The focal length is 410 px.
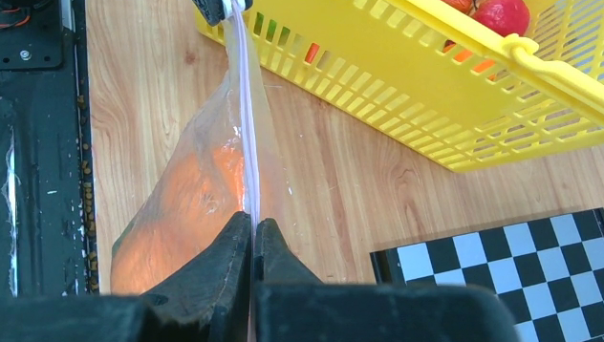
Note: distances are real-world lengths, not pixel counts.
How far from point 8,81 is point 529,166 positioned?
0.65 metres

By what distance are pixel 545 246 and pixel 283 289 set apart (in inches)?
22.08

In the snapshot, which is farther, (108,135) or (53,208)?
(108,135)

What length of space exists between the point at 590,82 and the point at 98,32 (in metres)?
0.48

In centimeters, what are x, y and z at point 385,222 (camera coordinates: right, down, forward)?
(9.8, 6.1, 49.7)

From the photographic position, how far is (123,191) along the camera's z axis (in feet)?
1.38

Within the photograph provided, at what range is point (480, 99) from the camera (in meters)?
0.38

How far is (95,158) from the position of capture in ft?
1.38

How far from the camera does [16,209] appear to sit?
382mm

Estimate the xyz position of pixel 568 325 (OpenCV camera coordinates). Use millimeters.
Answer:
(303, 176, 486)

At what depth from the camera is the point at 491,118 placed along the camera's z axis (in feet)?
1.30

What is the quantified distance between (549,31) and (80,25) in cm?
56.7

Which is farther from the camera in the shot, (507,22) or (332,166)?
(507,22)

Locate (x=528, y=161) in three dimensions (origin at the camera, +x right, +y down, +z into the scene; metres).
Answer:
(0.310, -0.012, 0.584)

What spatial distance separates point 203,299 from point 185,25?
48.0 centimetres

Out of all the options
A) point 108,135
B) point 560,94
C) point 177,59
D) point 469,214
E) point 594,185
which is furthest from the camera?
point 594,185

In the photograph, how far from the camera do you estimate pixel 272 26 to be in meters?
0.42

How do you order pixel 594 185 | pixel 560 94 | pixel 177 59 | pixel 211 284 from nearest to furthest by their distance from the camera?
pixel 211 284
pixel 560 94
pixel 177 59
pixel 594 185

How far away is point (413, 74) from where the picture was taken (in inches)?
15.09

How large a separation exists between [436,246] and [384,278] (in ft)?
0.22

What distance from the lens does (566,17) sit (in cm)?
51.3

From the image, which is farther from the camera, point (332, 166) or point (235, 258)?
point (332, 166)

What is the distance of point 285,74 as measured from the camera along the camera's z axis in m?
0.49
